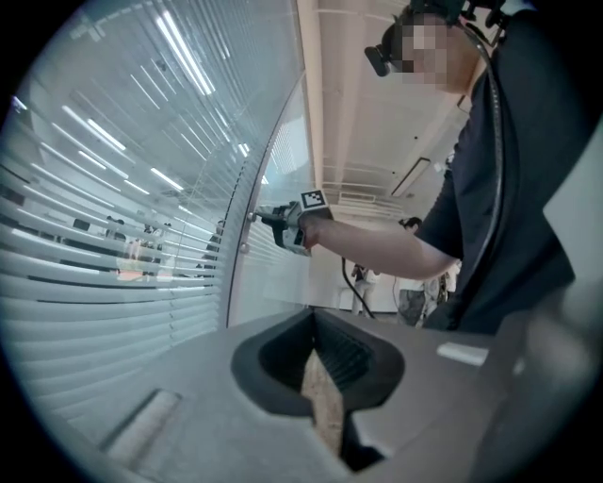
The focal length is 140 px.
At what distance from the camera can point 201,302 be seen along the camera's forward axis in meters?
0.27

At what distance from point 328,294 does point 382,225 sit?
8.477ft

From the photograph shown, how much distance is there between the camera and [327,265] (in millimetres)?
3407

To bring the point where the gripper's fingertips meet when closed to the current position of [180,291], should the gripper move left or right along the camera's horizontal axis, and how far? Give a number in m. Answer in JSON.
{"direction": "left", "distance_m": 0.249}

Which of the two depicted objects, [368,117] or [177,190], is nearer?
[177,190]

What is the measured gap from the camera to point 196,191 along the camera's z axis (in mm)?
249

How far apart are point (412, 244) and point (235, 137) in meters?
0.53

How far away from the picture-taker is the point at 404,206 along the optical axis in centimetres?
392.4

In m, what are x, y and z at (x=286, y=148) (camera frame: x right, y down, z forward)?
(-0.103, -0.547, 0.769)

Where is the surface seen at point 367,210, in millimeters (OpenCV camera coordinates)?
(1863, -832, 3902)

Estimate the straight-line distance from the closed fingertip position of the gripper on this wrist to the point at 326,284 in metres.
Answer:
3.46

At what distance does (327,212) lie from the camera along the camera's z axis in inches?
13.34

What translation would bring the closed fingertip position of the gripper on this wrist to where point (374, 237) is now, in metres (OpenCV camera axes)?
(0.146, -0.058, 0.182)

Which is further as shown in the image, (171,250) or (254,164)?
(254,164)

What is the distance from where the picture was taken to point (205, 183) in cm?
27.1

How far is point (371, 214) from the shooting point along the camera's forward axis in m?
3.92

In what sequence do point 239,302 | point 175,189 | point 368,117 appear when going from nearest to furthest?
point 175,189, point 239,302, point 368,117

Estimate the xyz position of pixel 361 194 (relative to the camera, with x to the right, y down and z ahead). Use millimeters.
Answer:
(1695, -1319, 3941)

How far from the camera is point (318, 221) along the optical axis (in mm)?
335

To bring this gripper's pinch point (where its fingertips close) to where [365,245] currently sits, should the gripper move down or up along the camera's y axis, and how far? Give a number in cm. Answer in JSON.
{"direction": "up", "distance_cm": 3.9}

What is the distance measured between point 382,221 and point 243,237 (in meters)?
4.43

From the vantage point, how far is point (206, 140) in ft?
0.80

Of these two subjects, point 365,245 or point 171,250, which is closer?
point 171,250

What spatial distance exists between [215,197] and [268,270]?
0.42 m

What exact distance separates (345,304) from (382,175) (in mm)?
3389

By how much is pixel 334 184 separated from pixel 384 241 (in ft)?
13.13

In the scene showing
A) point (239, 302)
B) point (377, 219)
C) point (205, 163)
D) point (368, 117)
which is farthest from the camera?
point (377, 219)
